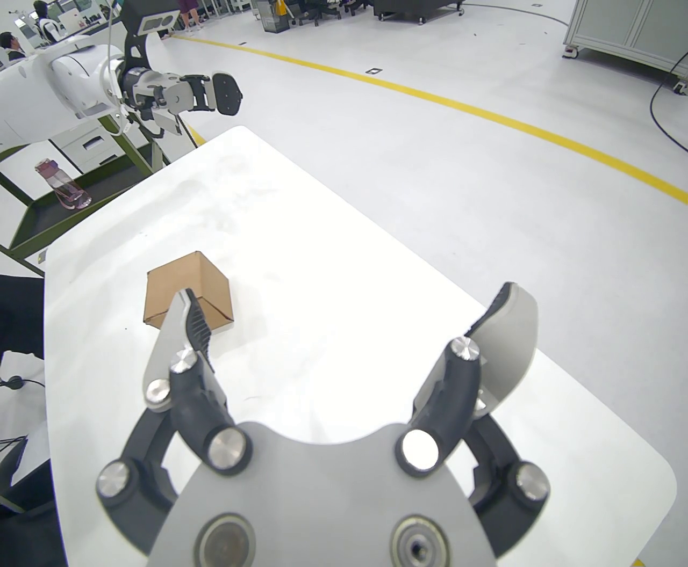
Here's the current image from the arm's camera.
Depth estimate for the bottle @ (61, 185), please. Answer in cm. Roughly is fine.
84 cm
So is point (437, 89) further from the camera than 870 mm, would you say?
Yes
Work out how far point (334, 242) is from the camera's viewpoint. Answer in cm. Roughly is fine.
42 cm
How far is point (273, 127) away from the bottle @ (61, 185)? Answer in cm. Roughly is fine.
135 cm
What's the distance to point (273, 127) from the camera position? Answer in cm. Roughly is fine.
185 cm
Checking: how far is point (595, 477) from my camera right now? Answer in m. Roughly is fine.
0.21 m
